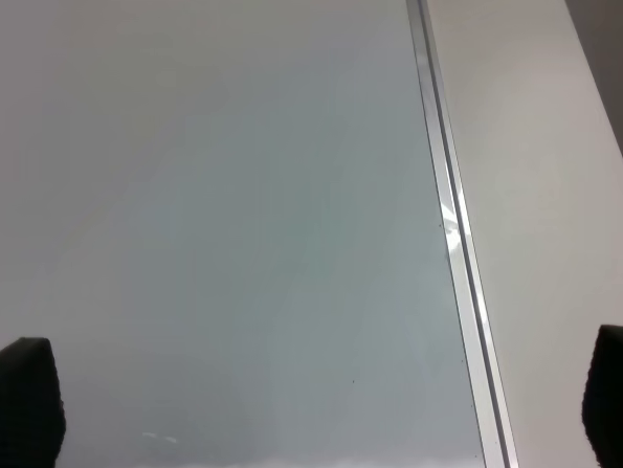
Input: i need the depth for the beige table at (541, 170)
Measure in centimeters.
Output: It's 45.7 cm away.
Input: What's the z-distance of pixel (238, 422) from the camera (centimeters)?
Output: I'd say 33.9 cm.
Input: nearer the camera? pixel (153, 133) or pixel (13, 338)
Output: It looks like pixel (13, 338) is nearer.
